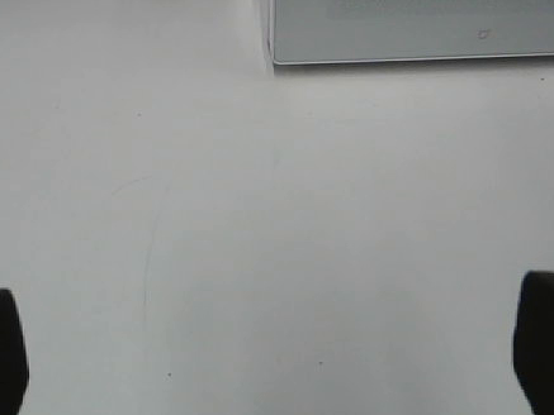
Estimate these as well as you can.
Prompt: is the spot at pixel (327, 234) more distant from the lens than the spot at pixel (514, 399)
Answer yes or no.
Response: yes

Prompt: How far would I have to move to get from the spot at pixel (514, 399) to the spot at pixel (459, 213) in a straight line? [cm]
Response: 13.6cm

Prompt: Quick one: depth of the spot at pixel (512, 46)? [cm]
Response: 54.0cm

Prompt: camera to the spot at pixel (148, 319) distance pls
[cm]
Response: 40.4cm

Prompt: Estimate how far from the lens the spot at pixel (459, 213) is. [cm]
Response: 45.8cm

